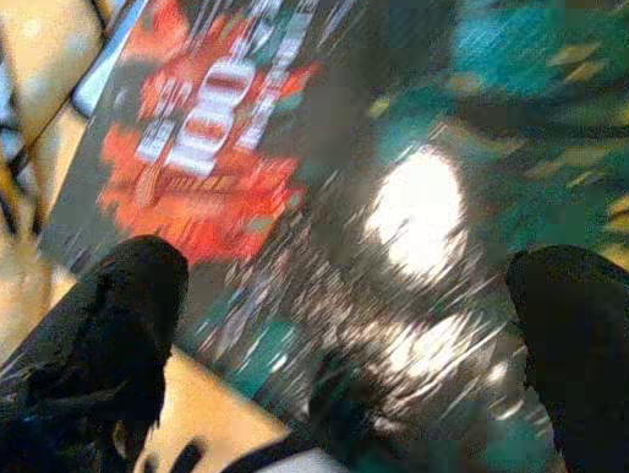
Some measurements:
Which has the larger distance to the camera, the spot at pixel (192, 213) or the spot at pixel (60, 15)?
spot at pixel (60, 15)

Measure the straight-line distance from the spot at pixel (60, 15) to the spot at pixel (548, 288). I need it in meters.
0.277

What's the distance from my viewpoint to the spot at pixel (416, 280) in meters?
0.128

